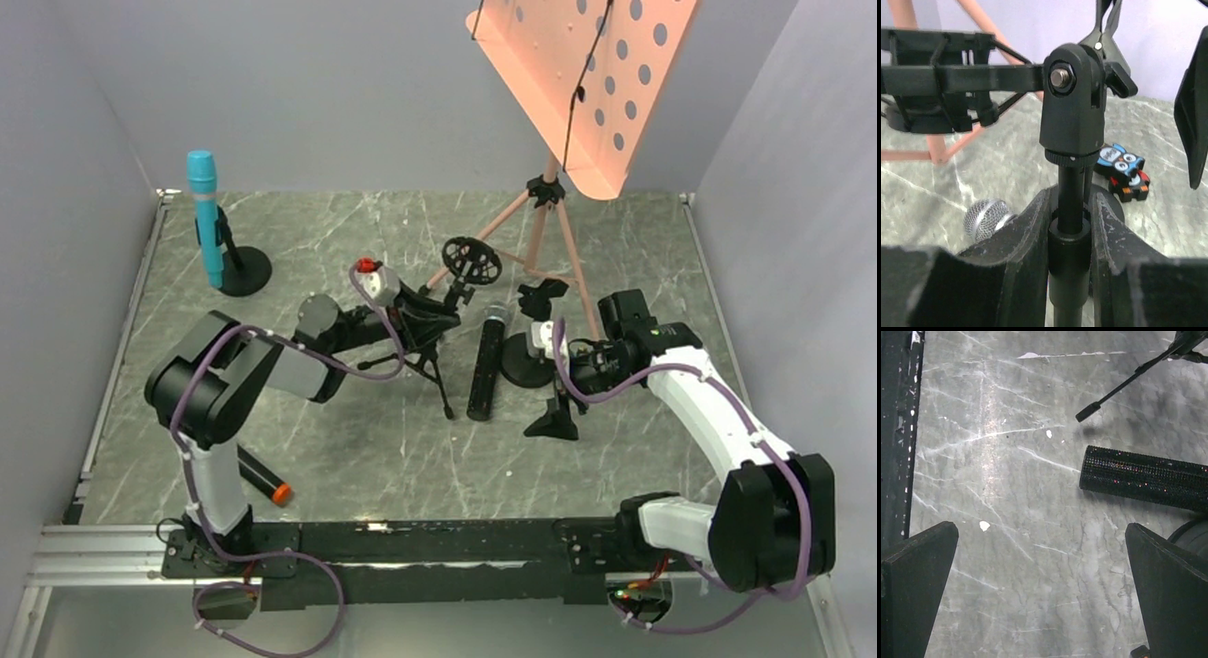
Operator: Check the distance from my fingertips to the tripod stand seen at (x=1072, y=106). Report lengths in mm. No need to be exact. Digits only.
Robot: 65
